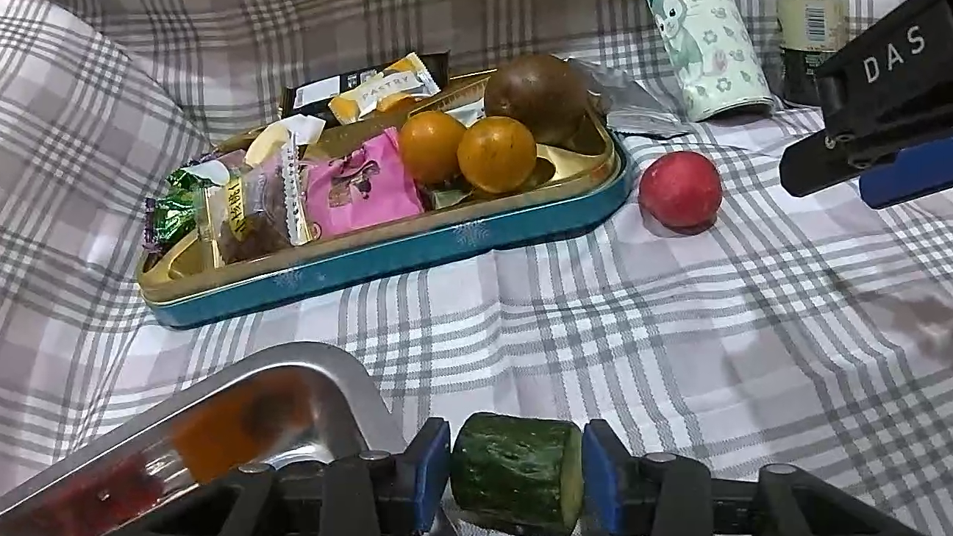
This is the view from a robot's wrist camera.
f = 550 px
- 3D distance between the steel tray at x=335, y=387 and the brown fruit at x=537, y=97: 19.3 centimeters
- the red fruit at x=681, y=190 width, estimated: 4.3 centimeters
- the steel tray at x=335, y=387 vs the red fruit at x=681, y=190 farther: The red fruit
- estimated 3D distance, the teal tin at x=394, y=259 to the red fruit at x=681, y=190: 14.5 centimeters
